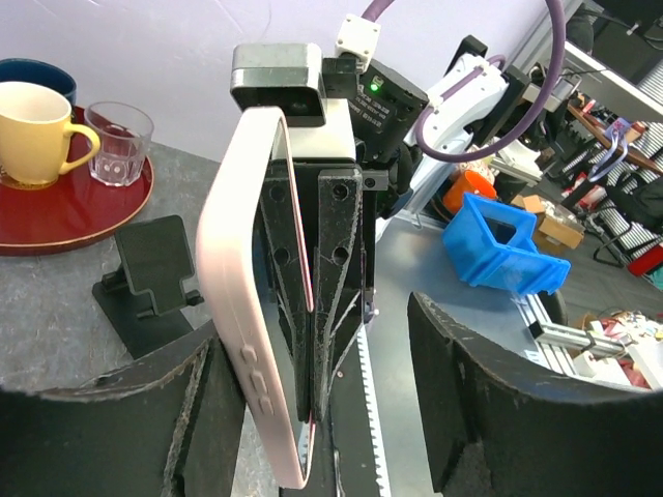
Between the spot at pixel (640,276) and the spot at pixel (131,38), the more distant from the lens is the spot at pixel (640,276).
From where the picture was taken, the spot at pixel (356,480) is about 17.4 inches away.
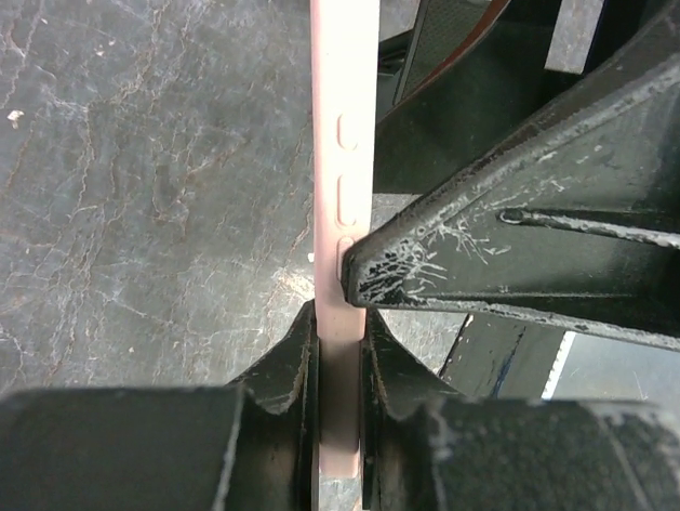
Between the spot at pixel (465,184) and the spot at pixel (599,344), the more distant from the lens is the spot at pixel (599,344).
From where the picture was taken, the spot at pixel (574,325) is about 3.7 inches away.
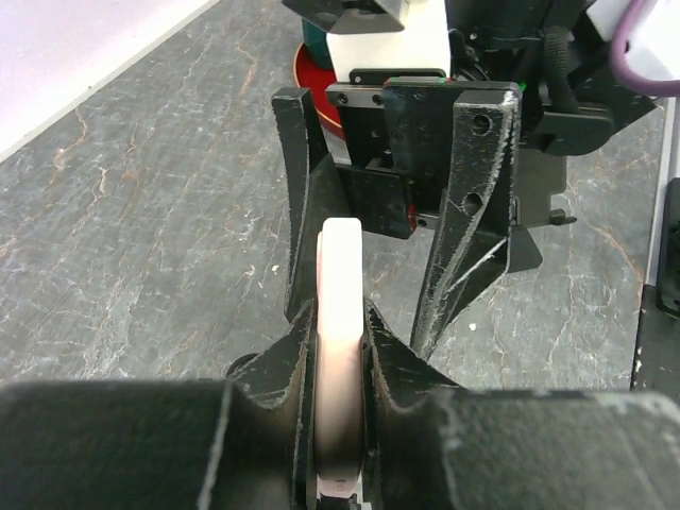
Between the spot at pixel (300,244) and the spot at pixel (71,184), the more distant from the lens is the spot at pixel (71,184).
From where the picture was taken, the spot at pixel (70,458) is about 1.2 inches away.
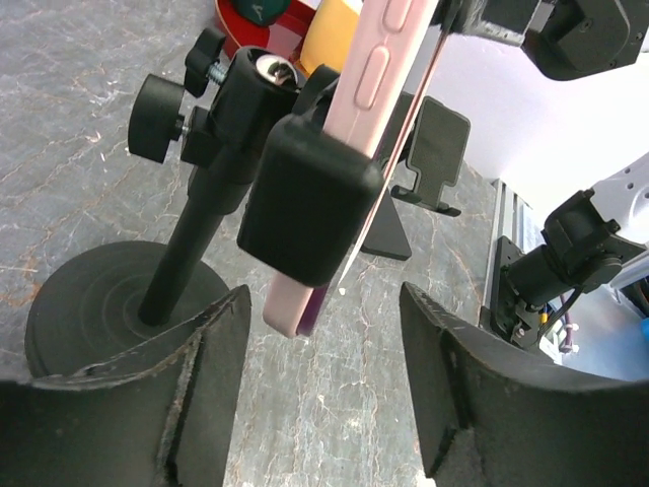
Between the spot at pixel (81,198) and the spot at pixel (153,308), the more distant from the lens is the spot at pixel (81,198).
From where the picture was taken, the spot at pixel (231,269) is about 11.5 inches away.
